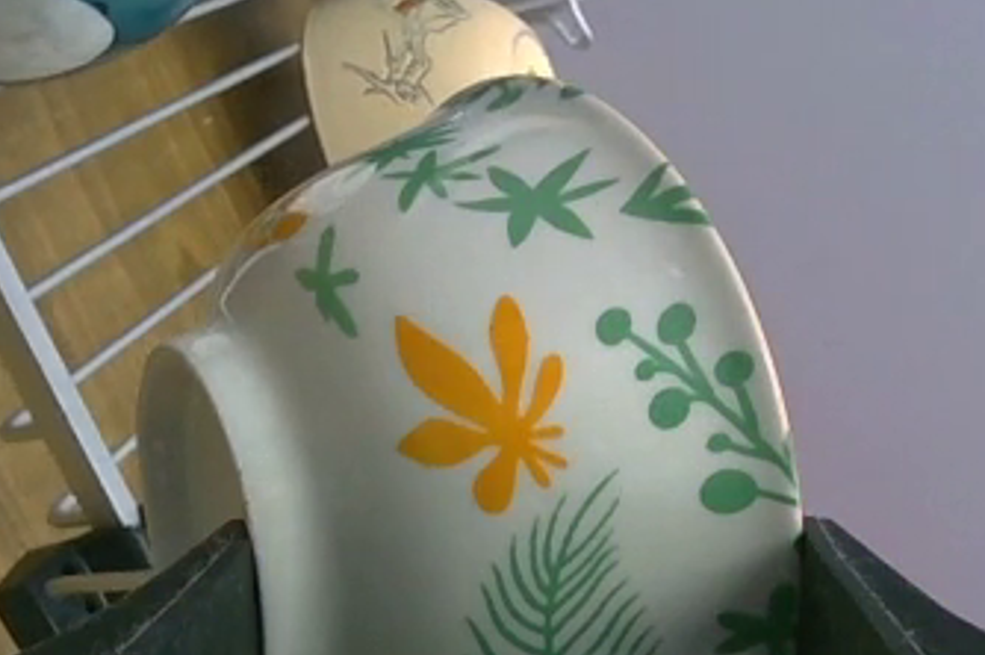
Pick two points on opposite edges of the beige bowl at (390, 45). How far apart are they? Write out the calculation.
Real size: about 7.9 cm
Edge pixels: (307, 87), (504, 6)
Apparent size = sqrt((504 - 307)^2 + (87 - 6)^2) = 213 px
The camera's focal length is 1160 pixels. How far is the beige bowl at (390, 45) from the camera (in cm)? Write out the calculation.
Distance = focal length * real size / apparent size = 1160 * 7.9 / 213 = 43.0 cm
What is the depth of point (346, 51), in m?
0.41
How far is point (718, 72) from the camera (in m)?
0.60
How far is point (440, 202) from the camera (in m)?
0.14
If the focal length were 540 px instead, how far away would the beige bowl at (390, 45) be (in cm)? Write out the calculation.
Distance = focal length * real size / apparent size = 540 * 7.9 / 213 = 20.0 cm
